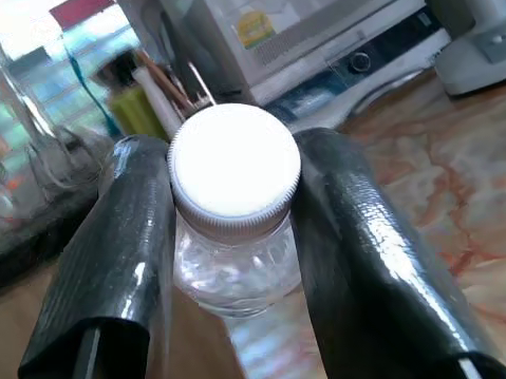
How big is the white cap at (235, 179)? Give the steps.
Physical span ≈ 3.0 cm
Opposite edges: (235, 103), (235, 240)
Span in the image = 240 - 103 = 137 px
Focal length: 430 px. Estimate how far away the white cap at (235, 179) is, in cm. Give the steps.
Depth = focal length · physical span / span in the image = 430 · 3.0 / 137 = 9.4 cm
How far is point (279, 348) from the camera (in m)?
0.37
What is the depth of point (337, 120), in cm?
107.0
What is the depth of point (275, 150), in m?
0.09
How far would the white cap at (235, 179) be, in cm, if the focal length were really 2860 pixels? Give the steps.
Depth = focal length · physical span / span in the image = 2860 · 3.0 / 137 = 62.6 cm
